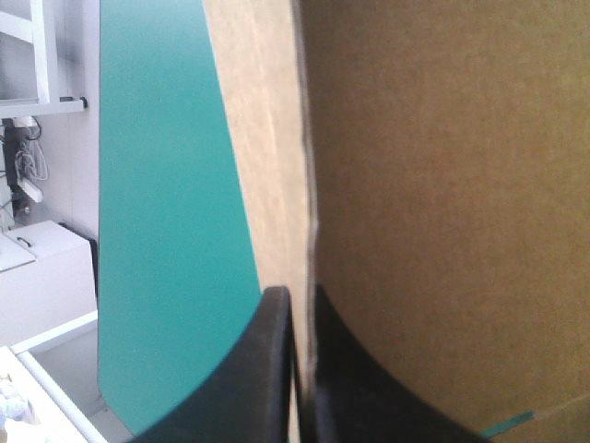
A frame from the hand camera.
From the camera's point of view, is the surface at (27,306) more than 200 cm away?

Yes

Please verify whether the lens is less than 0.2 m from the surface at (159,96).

No

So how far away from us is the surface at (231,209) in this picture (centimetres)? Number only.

42.2

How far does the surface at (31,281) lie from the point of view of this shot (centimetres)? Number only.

287.6

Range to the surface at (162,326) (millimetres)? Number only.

585

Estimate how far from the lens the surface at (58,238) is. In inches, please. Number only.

123.8

